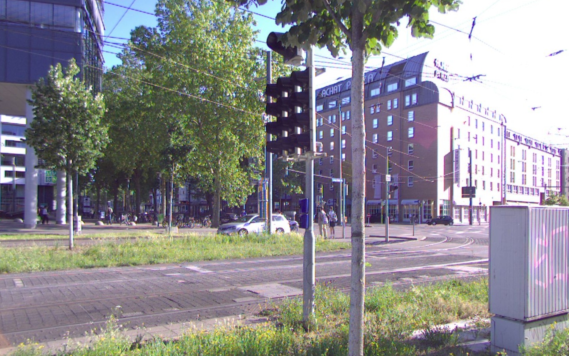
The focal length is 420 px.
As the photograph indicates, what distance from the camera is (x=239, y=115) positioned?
34.0 meters

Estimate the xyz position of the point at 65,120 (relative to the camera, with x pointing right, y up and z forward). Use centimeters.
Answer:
(-781, 197, 1444)

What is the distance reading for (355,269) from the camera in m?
11.3

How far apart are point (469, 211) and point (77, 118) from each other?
79.2m

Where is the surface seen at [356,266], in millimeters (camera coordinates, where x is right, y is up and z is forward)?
(2046, -2420, 11893)

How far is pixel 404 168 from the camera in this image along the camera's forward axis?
75308 mm

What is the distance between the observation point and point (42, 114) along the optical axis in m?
13.7

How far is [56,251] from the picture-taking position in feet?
40.8

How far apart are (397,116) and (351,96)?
252 ft

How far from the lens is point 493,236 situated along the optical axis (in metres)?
4.35

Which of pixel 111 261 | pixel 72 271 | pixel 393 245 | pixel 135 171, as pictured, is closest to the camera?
pixel 72 271

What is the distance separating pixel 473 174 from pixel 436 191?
1568 centimetres

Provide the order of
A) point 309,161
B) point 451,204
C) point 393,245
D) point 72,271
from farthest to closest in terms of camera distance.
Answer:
point 451,204
point 393,245
point 72,271
point 309,161

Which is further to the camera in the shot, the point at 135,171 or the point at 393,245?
the point at 135,171

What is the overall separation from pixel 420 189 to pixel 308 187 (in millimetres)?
70397

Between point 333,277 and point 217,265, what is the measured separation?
3.44m

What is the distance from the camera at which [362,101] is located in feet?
10.8

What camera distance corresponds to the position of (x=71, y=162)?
13.8 m

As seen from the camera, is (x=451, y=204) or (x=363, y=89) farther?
(x=451, y=204)

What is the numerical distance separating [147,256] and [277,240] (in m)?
7.16

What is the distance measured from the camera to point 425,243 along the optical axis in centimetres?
2028

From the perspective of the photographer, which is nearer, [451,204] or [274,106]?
[274,106]

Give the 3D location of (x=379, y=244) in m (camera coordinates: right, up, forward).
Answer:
(4.31, -2.92, 19.19)
